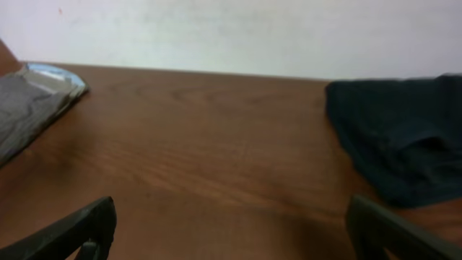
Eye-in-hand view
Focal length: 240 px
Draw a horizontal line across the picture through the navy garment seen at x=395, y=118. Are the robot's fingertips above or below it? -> Below.
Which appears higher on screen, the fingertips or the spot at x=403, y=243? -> The fingertips.
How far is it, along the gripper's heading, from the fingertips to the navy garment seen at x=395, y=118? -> 24.5 centimetres.
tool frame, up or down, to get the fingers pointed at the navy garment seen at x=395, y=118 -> Down.
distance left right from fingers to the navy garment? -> Right: 24.1 centimetres.
